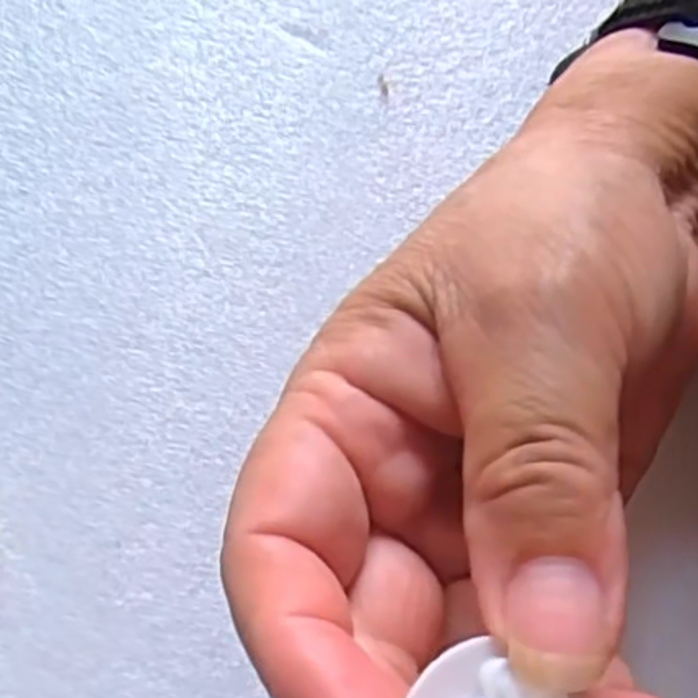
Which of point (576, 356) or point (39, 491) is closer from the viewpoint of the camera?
point (576, 356)

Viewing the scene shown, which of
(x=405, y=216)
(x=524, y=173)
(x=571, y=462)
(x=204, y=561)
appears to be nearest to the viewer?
(x=571, y=462)

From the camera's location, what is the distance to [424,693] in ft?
0.422

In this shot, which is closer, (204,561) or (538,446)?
(538,446)

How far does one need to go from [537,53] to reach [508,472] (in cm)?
18.2

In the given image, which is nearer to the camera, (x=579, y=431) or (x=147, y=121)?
(x=579, y=431)

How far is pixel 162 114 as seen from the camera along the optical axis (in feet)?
0.879

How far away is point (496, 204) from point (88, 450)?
0.428 ft

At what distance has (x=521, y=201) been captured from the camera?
0.167m

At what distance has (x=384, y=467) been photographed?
158 millimetres

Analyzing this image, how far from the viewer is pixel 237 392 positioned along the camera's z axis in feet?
0.811

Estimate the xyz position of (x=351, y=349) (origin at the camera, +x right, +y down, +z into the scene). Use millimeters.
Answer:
(0, 0, 163)

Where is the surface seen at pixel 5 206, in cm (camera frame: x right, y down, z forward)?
(-9.7, -4.0, 25.6)

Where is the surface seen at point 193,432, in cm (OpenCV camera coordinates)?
(-4.2, 2.2, 24.3)

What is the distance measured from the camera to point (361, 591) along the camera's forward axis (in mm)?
151

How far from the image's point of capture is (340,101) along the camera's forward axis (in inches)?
10.72

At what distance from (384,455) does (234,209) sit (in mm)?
126

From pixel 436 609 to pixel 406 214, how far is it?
13.8 centimetres

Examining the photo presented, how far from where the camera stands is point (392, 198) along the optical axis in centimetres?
26.7

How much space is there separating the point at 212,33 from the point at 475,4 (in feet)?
0.265

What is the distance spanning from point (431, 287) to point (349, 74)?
13.3 cm

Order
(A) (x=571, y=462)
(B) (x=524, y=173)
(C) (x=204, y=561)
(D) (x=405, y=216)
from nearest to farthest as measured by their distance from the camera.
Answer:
1. (A) (x=571, y=462)
2. (B) (x=524, y=173)
3. (C) (x=204, y=561)
4. (D) (x=405, y=216)

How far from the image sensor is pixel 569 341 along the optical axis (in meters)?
0.145
